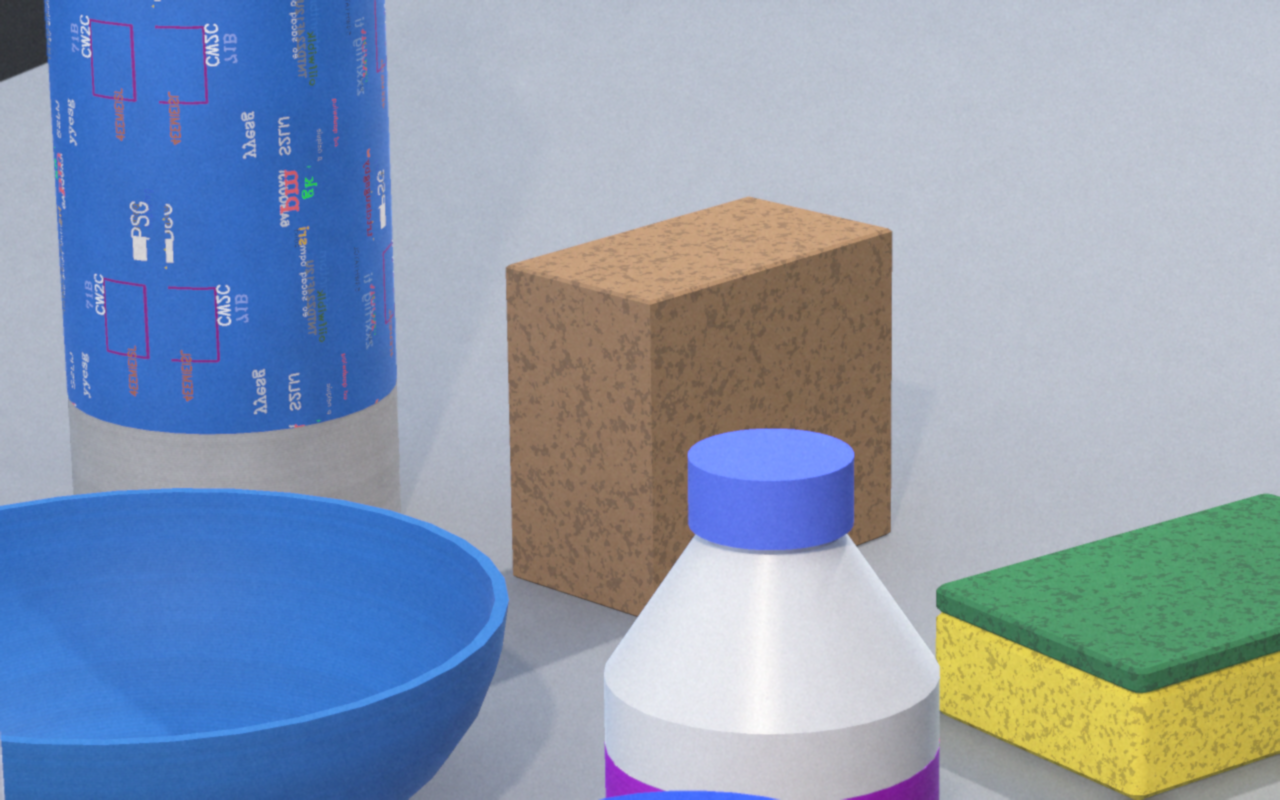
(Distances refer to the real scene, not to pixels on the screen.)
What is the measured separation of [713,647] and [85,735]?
0.895 feet

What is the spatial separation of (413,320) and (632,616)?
27.6 centimetres

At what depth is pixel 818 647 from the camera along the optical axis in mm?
752

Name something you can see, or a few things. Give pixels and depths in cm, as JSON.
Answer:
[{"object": "box", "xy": [685, 374], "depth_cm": 105.9}, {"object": "sponge", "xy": [1127, 650], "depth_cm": 95.8}]

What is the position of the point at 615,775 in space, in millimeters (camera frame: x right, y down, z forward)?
(-4, 68, 770)

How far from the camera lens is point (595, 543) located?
1078mm

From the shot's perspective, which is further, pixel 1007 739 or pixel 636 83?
pixel 636 83

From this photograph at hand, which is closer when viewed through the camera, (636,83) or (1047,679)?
(1047,679)

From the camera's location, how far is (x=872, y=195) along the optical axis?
146.9cm

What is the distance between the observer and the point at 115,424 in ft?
3.617

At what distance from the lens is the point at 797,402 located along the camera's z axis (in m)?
1.093

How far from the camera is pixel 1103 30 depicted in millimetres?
1711

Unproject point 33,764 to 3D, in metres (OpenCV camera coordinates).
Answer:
(-0.123, 0.074, 0.856)

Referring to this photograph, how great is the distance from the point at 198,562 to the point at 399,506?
5.66 inches

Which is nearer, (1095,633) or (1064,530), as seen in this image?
(1095,633)

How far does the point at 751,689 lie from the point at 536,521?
34.6 centimetres

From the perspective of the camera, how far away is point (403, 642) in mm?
978

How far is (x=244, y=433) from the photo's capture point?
3.588ft
